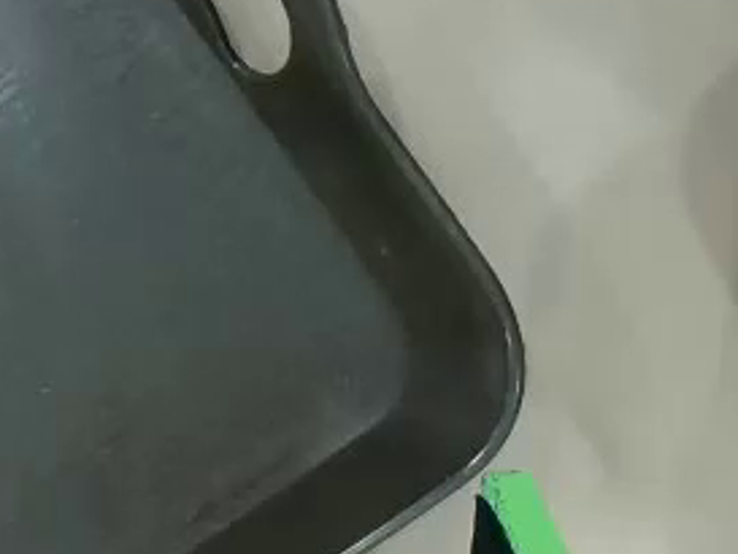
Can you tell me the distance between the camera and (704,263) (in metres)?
0.25

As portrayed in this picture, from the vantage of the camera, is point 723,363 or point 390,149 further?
point 723,363

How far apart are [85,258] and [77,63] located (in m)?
0.05

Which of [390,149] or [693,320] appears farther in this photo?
[693,320]

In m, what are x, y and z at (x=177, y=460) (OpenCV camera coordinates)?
(-0.047, 0.046, 0.237)

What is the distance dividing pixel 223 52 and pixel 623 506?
0.15 meters

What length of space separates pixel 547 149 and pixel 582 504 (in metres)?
0.09

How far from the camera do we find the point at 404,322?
241mm

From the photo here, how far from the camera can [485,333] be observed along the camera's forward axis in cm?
22.2

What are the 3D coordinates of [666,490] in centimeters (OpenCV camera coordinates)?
(7.9, 5.5, 24.5)

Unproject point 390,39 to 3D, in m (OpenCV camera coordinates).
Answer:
(0.007, -0.061, 0.247)

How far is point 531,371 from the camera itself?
0.24m

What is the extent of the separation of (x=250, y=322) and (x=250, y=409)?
0.070ft

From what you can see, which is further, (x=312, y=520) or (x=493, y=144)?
(x=493, y=144)

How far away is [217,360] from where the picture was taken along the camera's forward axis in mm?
239

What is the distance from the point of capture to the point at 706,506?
246 mm

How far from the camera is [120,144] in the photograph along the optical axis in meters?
0.24

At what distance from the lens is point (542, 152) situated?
0.815 feet

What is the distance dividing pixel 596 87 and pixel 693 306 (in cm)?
6.2

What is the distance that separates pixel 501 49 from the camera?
9.82 inches
